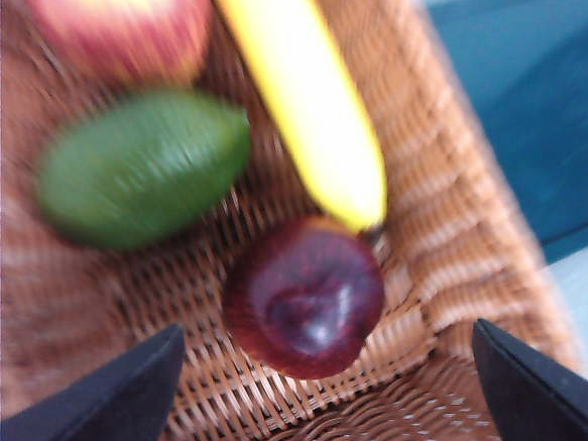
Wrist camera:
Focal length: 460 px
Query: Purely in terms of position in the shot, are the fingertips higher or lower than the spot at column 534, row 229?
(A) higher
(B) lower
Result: B
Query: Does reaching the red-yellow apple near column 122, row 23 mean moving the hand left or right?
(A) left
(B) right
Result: A
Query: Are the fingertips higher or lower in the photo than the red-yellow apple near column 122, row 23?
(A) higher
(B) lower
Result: B
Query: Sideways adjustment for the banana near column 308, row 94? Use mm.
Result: Left 10 millimetres.
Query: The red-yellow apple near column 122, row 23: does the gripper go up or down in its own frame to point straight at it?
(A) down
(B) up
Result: B
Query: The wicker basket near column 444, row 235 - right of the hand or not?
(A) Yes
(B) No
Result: A
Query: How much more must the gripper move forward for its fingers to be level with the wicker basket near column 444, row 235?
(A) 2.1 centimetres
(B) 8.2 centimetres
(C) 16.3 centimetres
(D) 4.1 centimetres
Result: B
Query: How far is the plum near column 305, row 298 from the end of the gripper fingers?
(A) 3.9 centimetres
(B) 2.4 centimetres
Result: A
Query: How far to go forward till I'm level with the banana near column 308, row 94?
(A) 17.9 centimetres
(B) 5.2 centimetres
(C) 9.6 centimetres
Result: C
